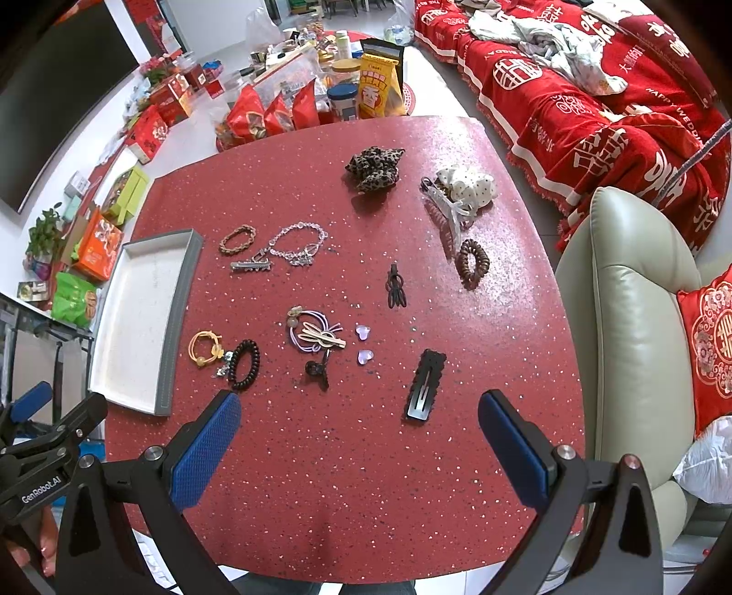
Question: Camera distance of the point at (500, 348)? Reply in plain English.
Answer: Approximately 12.1 in.

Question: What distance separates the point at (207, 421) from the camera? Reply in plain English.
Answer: I'd estimate 3.3 in.

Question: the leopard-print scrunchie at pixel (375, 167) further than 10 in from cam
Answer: yes

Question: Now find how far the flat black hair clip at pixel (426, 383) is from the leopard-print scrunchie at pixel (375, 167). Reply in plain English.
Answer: I get 12.2 in.

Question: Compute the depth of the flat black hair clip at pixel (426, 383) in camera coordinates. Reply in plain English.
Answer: 11.8 in from the camera.

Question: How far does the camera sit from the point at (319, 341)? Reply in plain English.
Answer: About 12.9 in from the camera.

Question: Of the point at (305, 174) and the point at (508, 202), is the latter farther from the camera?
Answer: no

